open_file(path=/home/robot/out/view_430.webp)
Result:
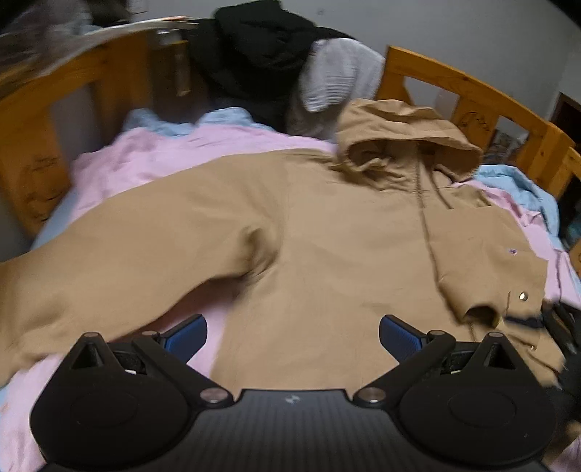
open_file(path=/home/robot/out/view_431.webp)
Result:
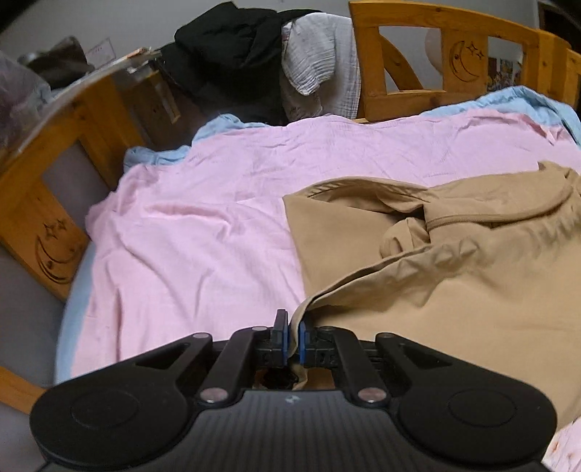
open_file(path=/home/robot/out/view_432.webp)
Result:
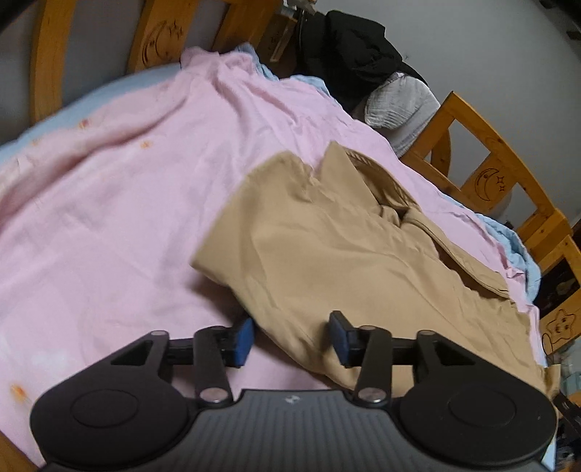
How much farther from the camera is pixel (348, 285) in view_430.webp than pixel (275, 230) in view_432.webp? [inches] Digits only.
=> 3.4
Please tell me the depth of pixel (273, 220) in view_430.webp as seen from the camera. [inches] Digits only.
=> 12.1
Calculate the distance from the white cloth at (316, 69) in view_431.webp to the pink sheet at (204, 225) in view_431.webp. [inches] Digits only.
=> 27.4
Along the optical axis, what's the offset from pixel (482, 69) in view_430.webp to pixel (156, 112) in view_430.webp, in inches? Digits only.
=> -33.2
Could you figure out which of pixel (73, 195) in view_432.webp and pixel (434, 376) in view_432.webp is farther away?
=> pixel (73, 195) in view_432.webp
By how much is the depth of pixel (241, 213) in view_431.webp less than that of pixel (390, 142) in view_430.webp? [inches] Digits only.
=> 3.6
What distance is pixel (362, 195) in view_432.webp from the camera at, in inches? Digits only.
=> 11.7
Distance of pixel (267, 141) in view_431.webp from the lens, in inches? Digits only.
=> 15.4
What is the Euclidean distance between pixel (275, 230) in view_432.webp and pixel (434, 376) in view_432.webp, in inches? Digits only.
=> 5.8
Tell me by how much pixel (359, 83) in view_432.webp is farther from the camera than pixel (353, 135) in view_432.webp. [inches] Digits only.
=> 10.0
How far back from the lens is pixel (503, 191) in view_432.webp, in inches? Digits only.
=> 22.7
